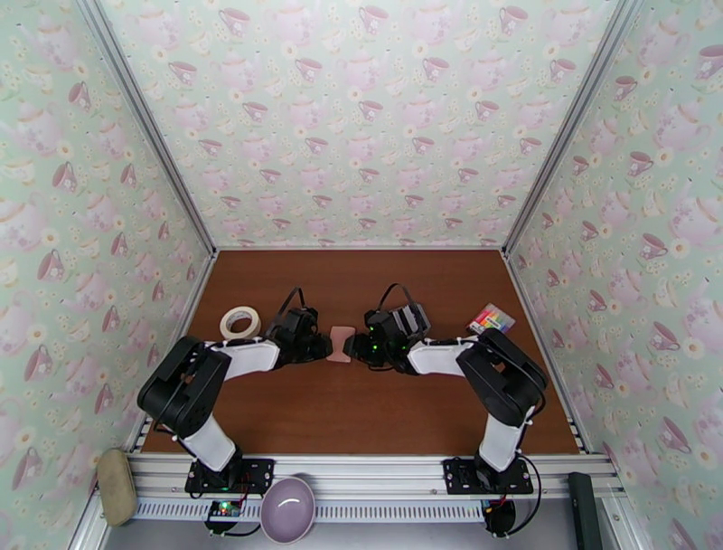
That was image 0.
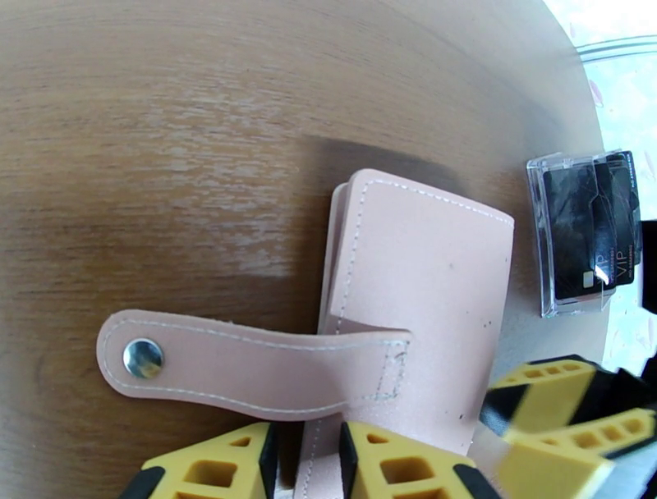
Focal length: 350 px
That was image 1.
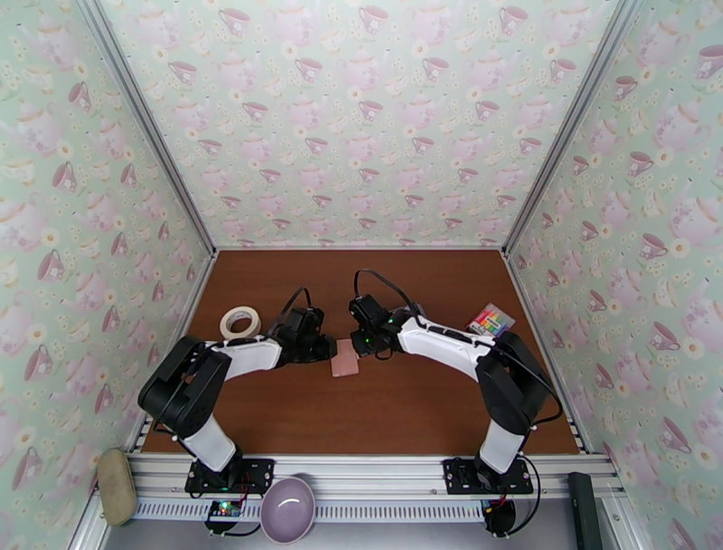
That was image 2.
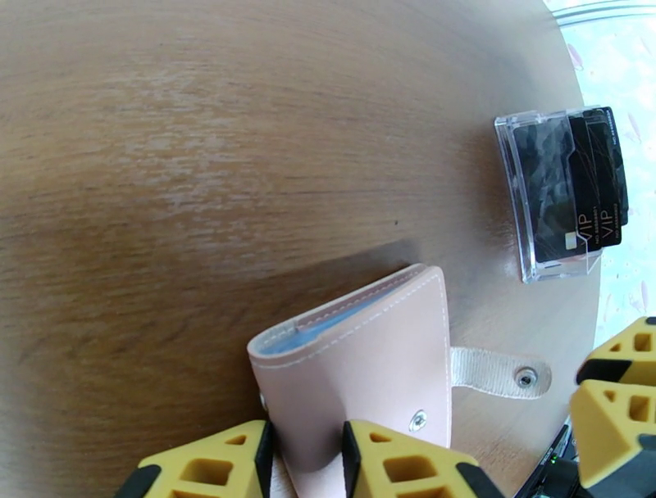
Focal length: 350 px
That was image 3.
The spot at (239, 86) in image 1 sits 3.2 inches from the camera.
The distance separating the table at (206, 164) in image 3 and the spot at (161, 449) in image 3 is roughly 3.0 inches.
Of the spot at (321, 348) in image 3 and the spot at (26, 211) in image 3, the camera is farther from the spot at (321, 348) in image 3.
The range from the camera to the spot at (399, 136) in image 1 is 4.3 inches.
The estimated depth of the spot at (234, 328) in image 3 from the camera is 3.5 inches.
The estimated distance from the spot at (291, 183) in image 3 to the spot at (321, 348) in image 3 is 1.8 inches.
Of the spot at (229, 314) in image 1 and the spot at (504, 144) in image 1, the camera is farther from the spot at (504, 144) in image 1.
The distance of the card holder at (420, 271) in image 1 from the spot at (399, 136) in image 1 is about 1.9 inches.
